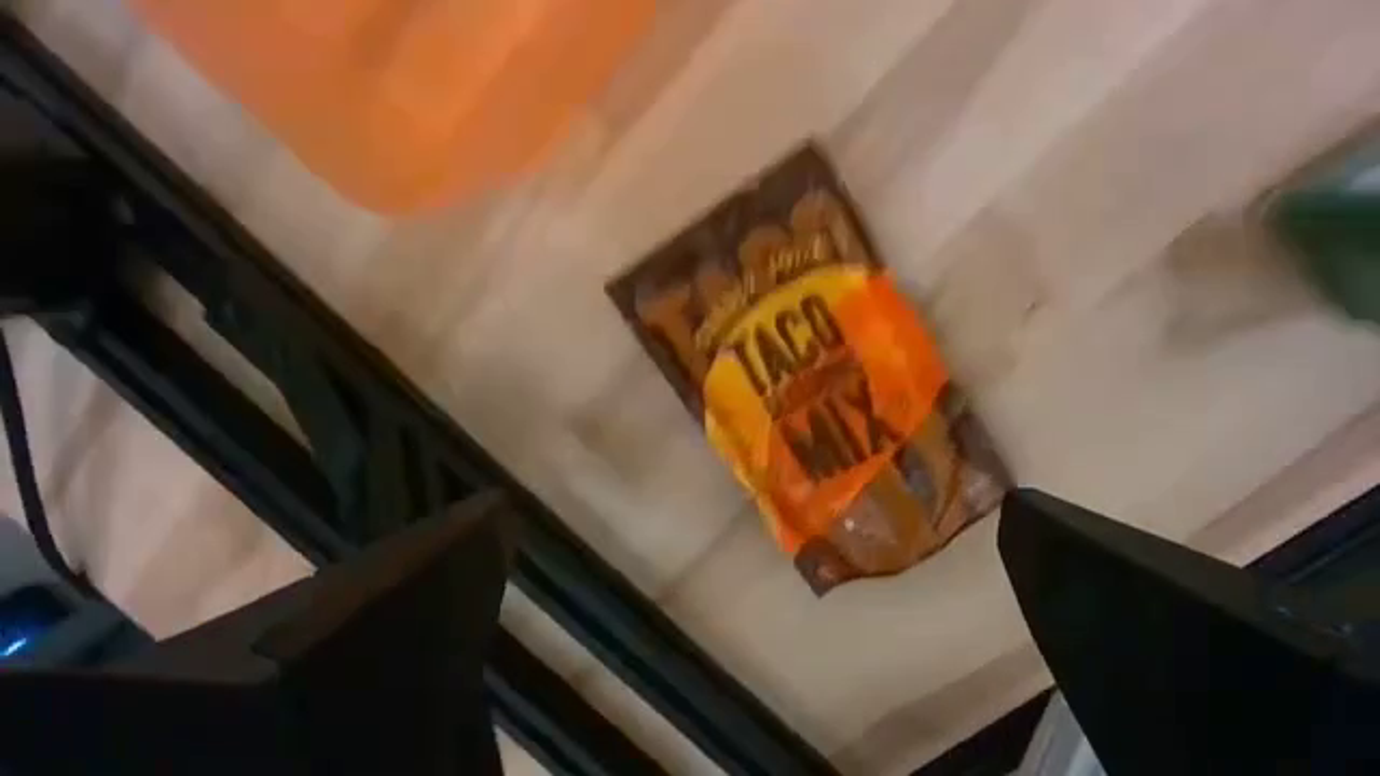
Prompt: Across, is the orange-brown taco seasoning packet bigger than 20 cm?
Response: nope

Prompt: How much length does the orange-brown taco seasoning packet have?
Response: 12.6 cm

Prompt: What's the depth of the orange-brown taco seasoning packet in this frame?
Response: 21.8 cm

